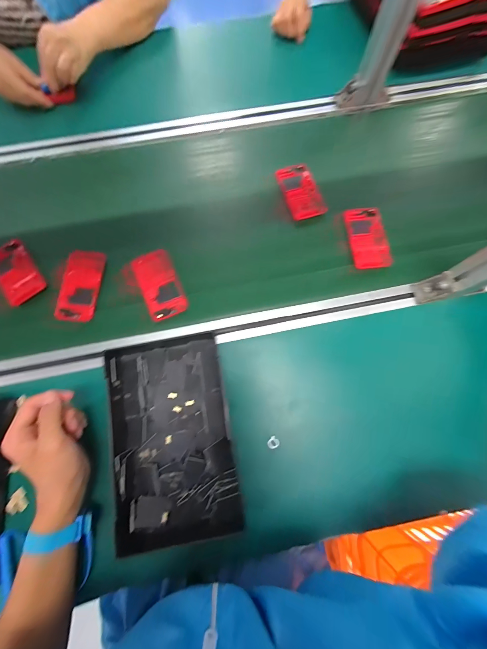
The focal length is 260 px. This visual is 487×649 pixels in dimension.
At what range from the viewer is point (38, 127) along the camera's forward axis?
1.943 feet

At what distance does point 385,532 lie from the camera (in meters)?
0.424

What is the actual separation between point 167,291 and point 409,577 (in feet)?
1.712

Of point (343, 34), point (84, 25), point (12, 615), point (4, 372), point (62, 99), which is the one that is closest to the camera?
point (12, 615)

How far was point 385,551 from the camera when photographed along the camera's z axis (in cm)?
38.5

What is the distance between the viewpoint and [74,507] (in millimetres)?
316

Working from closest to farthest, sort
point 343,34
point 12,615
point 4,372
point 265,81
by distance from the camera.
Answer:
point 12,615, point 4,372, point 343,34, point 265,81

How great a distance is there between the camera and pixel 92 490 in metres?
0.369

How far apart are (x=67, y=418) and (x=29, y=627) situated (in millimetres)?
225

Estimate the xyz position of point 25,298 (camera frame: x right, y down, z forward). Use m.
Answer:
(-0.366, -0.044, 0.429)

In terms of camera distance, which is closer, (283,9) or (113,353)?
(113,353)

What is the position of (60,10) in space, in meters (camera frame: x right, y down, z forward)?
(-0.414, -0.708, 0.577)

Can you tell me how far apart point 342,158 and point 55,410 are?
2.621ft

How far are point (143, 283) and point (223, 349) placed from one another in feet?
0.644

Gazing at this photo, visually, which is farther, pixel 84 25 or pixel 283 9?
pixel 283 9

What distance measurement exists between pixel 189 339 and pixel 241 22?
81.6cm

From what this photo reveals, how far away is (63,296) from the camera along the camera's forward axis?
43.9 cm

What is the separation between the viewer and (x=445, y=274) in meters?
0.409

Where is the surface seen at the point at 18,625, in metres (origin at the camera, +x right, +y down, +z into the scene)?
(-0.248, 0.332, 0.282)

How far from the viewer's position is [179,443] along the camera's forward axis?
14.18 inches

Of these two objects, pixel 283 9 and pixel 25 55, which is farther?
pixel 25 55

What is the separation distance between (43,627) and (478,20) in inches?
46.59

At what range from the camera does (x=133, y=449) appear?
1.184 ft
